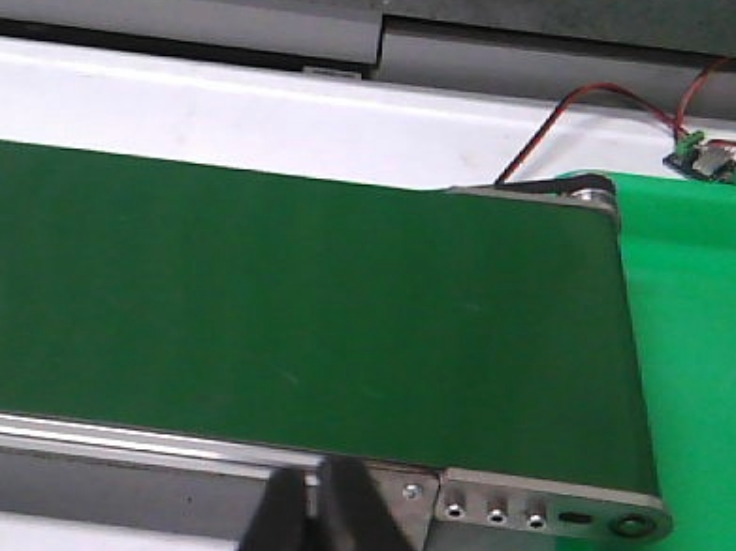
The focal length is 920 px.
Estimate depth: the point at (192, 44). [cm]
60.3
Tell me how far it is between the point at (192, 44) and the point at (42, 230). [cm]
25.7
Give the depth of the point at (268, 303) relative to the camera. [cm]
37.0
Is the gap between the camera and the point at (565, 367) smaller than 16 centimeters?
No
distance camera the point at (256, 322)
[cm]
36.3
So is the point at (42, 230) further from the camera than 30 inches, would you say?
No
